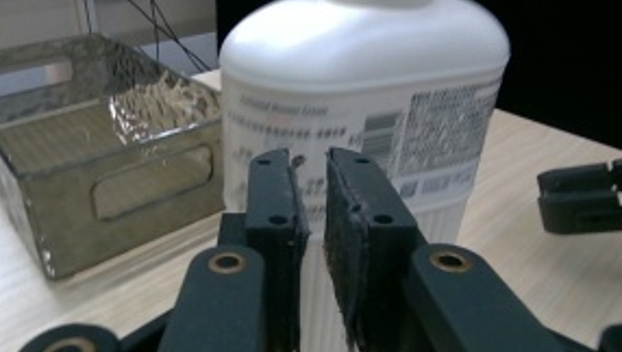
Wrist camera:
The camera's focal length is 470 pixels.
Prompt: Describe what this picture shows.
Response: A dark robot gripper is in front of a large white labelled bottle on a light wooden table, with a see-through handled bin to the left and another dark object to the right.

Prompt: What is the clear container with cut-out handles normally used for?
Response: Holding and carrying things

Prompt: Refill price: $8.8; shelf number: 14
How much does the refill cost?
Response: The refill costs $8.8.

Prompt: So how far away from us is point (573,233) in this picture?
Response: About 29.6 centimetres from the camera.

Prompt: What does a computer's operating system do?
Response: It manages the computer's hardware and lets other programs run.

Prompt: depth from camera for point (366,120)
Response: 14.1 centimetres.

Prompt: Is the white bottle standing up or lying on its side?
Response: The white bottle is standing upright.

